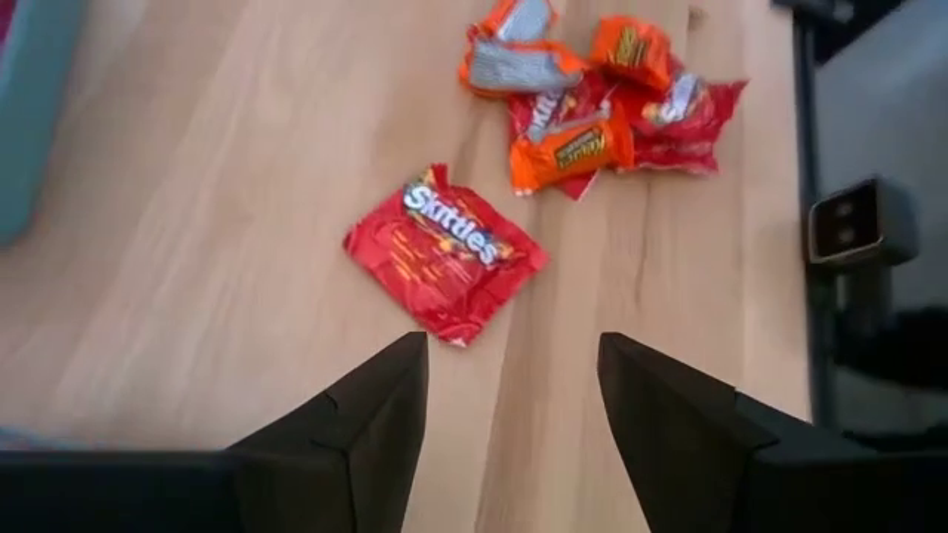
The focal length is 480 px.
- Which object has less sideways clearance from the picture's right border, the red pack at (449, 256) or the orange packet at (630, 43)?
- the orange packet
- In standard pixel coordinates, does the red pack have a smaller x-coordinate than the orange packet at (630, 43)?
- yes
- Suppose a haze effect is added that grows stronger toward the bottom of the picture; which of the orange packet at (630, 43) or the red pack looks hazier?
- the red pack
